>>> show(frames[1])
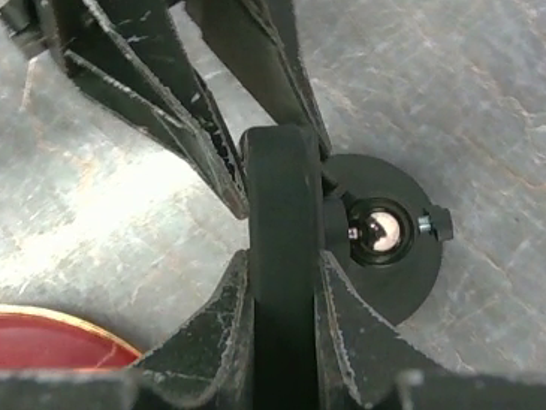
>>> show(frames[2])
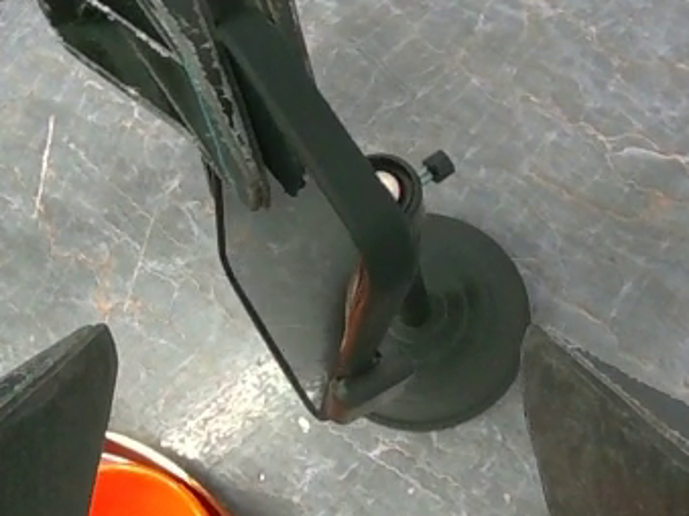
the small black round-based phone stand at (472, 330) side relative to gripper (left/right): right
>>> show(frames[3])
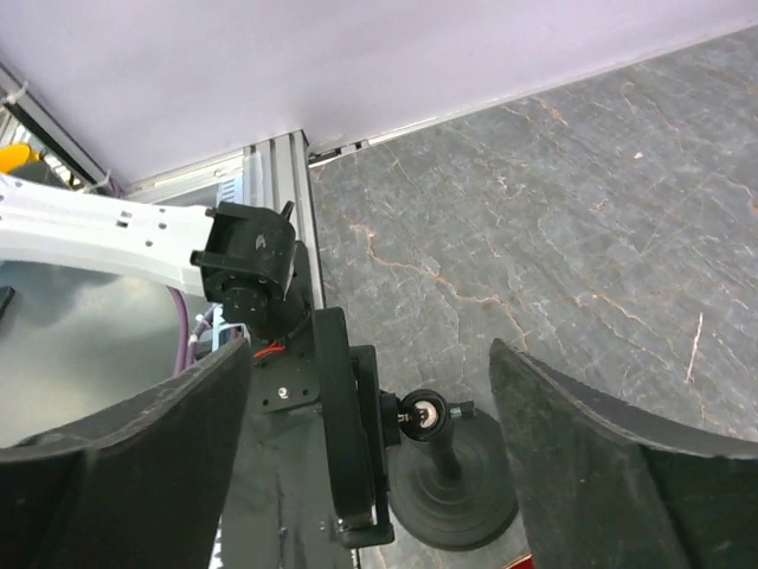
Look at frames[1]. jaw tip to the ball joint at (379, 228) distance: 8 inches
